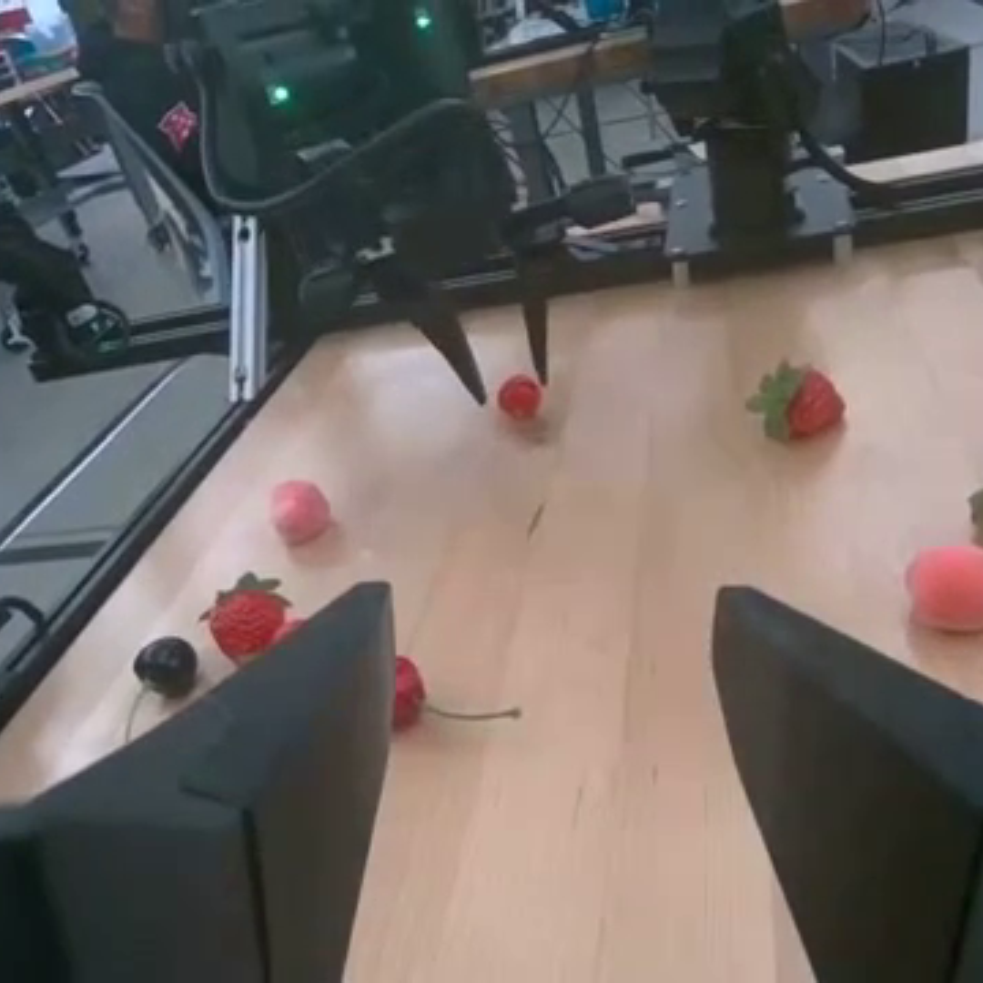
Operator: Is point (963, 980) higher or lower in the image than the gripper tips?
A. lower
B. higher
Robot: A. lower
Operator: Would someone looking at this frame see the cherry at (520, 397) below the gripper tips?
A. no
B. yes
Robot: A. no
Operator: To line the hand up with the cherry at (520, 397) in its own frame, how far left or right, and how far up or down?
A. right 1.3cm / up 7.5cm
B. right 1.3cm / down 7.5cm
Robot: B. right 1.3cm / down 7.5cm
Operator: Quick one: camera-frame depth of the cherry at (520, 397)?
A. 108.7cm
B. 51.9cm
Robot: B. 51.9cm
